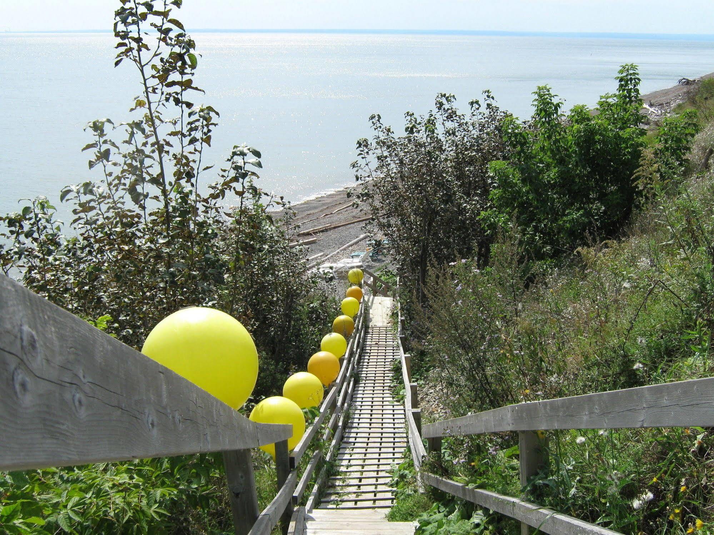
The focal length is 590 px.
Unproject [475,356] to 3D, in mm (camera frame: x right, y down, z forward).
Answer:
(1144, 859, 5711)

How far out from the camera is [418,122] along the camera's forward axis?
49.7 ft

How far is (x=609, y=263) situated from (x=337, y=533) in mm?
3423

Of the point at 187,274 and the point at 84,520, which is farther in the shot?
the point at 187,274

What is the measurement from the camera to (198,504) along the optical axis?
2.88 m

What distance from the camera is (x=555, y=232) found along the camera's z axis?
10.9 meters

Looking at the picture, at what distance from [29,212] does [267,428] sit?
18.1 ft

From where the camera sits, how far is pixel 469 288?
687cm

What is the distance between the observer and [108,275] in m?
7.09

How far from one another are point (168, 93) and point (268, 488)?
4.01 metres

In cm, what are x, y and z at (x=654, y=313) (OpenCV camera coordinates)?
(214, 33, 427)

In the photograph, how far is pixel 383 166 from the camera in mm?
14734

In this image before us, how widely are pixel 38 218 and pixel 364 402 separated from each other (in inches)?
234

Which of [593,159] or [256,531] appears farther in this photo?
[593,159]

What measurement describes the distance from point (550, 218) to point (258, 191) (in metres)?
5.74

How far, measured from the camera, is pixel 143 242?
22.3 ft

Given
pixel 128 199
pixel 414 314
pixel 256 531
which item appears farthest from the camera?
pixel 128 199

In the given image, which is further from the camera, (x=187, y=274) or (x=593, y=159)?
(x=593, y=159)

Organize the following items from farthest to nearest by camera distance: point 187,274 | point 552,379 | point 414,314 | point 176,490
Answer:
point 414,314
point 187,274
point 552,379
point 176,490

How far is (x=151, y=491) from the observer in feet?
8.71

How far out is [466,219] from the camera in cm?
1388

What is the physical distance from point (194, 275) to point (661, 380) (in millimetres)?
4330

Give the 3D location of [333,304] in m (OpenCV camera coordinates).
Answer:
(-0.66, 1.03, 16.52)
